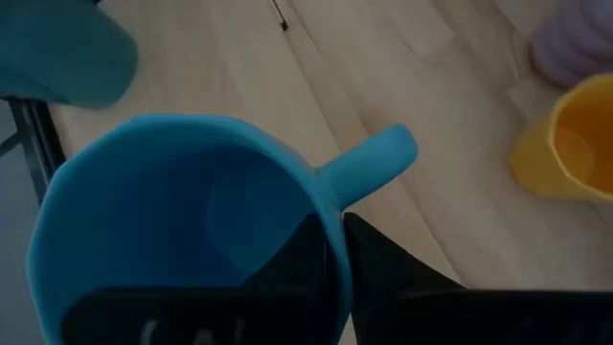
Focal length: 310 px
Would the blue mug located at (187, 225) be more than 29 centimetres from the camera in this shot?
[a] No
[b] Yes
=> a
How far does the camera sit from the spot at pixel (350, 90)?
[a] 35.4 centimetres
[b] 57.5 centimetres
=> a
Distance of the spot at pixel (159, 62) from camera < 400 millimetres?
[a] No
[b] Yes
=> b
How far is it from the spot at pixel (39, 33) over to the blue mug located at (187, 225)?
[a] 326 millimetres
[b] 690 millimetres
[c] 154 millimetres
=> c
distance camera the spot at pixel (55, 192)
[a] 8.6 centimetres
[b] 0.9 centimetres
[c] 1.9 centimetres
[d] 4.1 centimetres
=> a
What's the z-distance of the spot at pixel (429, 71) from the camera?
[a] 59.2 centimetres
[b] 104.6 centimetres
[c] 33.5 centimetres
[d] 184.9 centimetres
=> c
